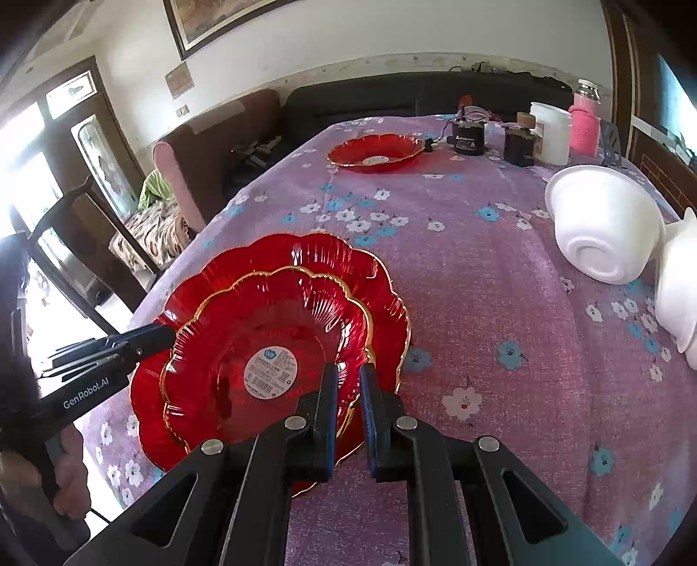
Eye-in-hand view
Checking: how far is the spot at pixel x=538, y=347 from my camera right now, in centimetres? It's about 15.5 centimetres away.
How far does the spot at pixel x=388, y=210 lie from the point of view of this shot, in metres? 0.298 metres, roughly.
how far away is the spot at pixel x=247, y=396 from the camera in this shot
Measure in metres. Maybe 0.177 metres.
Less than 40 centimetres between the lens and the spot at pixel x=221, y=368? Yep
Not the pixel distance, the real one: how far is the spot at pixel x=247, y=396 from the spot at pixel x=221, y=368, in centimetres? approx 3.9 centimetres
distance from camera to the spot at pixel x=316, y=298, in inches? Somewhere near 8.1 inches.
